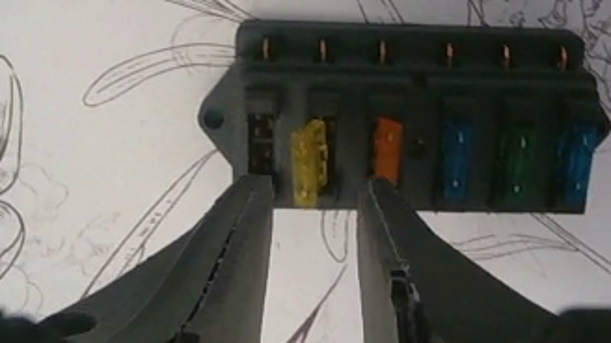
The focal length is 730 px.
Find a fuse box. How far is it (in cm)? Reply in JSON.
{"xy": [477, 118], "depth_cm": 18.1}
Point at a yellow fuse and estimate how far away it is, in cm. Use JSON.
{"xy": [308, 142], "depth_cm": 17.5}
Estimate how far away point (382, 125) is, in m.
0.178
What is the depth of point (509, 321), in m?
0.078
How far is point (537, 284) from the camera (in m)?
0.226
